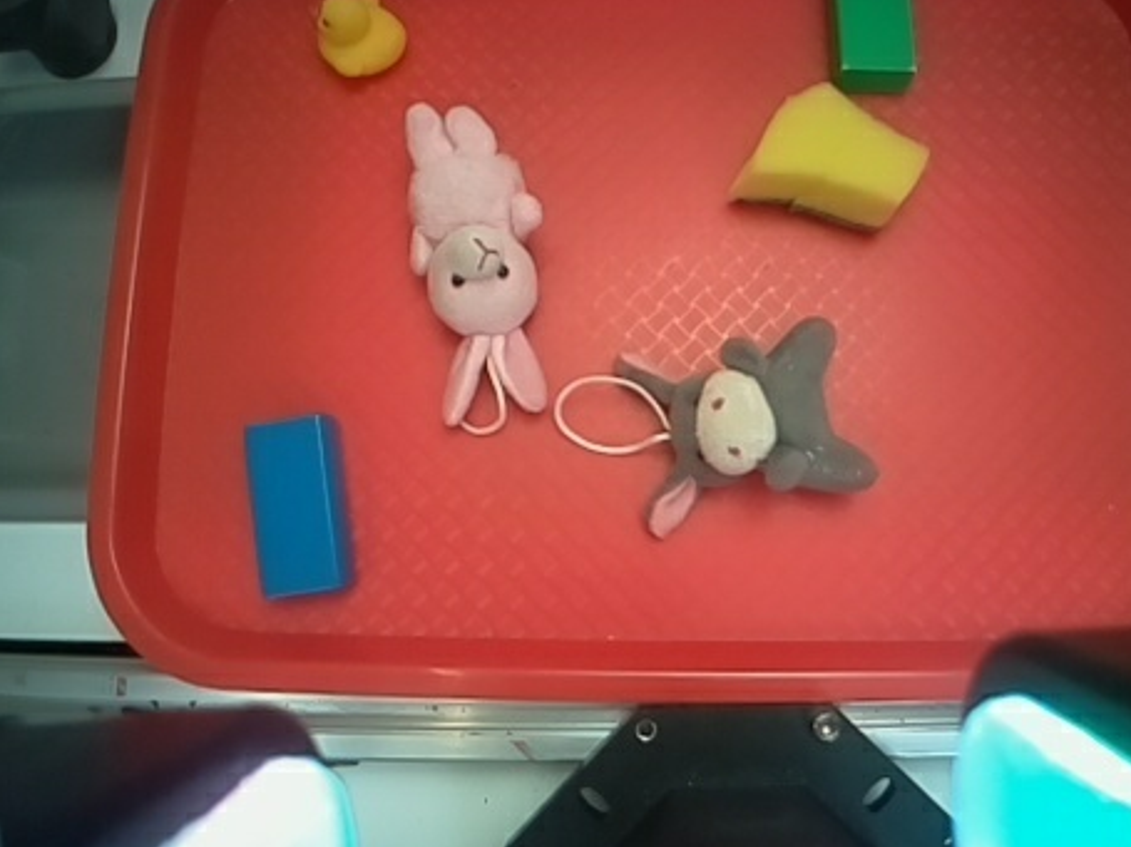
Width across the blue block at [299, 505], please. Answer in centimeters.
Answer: About 3.4 cm.
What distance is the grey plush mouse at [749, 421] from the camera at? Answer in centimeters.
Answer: About 26.4 cm.
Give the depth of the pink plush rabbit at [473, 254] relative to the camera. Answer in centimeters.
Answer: About 27.5 cm.
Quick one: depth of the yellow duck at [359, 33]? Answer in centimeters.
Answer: About 30.9 cm.
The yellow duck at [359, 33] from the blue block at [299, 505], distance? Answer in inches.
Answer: About 7.1 in.
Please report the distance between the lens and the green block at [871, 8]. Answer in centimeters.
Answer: About 31.2 cm.
